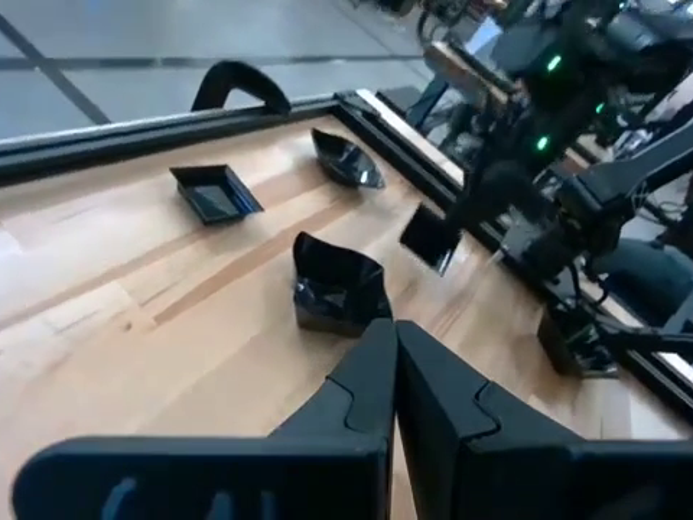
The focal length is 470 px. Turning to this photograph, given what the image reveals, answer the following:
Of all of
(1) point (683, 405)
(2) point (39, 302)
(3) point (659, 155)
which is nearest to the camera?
(2) point (39, 302)

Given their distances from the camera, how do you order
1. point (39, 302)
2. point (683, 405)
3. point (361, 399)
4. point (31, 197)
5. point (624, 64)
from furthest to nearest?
point (683, 405) > point (624, 64) > point (31, 197) > point (39, 302) > point (361, 399)

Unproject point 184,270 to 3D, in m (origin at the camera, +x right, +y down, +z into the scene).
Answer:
(-0.119, 0.008, 0.346)

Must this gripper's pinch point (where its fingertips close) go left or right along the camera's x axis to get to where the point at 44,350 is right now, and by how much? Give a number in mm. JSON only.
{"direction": "left", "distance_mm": 179}

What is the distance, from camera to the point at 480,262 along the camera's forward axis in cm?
61.1

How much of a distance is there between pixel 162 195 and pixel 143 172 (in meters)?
0.029

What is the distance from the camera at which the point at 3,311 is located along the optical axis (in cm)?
26.1

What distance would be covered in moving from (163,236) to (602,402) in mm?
500

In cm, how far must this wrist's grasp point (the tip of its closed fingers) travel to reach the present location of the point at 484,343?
40.1

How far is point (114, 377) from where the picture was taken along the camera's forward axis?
0.267 m

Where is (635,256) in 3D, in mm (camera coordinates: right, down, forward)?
(1172, -15, 1852)

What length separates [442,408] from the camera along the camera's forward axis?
67mm

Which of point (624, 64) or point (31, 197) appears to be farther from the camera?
point (624, 64)

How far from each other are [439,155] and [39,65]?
1.893m

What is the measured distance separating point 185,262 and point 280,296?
78 mm

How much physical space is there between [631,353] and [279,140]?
536mm

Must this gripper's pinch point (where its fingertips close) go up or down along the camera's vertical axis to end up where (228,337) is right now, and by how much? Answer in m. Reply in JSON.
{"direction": "down", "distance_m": 0.034}

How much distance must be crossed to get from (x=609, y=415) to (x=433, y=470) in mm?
543

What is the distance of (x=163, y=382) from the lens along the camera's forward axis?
281mm

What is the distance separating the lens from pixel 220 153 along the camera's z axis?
0.472 m

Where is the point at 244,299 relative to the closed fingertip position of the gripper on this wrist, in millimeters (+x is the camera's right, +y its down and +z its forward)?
(-90, 10, 248)

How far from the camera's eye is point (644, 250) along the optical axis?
183.0 centimetres

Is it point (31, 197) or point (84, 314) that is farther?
point (31, 197)

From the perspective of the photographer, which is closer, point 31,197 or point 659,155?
point 31,197

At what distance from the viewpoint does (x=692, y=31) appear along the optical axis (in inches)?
15.72

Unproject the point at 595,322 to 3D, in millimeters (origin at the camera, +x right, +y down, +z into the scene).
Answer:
(333, 84, 614)

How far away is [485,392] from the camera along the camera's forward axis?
0.230 feet
